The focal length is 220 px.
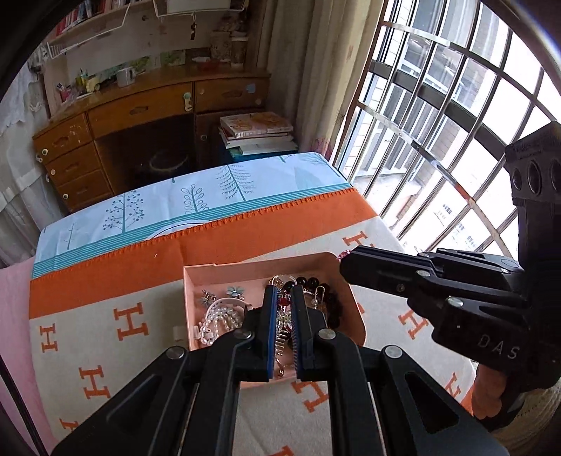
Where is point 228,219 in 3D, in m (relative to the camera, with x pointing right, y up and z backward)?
(-0.077, 0.027, -0.317)

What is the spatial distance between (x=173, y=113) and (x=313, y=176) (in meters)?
0.742

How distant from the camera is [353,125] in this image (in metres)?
0.798

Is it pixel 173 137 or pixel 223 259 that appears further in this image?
pixel 173 137

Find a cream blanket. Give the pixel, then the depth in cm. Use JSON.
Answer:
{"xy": [147, 302], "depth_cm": 22.5}

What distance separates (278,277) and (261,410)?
16.3 centimetres

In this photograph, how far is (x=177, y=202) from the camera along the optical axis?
12.88 inches

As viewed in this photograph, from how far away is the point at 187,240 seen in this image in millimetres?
287

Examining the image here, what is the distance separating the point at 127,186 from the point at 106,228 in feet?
3.246

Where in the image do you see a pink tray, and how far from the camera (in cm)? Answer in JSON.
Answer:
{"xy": [354, 312], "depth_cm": 21.9}

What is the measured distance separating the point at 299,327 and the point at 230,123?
0.809 meters

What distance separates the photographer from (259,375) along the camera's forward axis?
6.6 cm

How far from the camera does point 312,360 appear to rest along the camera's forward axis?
6.8 cm

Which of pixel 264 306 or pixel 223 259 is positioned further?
pixel 223 259

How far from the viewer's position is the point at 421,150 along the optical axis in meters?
0.535

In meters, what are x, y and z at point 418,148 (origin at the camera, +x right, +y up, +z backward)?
(0.447, 0.287, -0.542)

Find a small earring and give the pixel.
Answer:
[279, 282]

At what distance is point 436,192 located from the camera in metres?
0.538

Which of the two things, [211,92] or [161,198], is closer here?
[161,198]

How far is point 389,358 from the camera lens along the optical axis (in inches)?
2.40
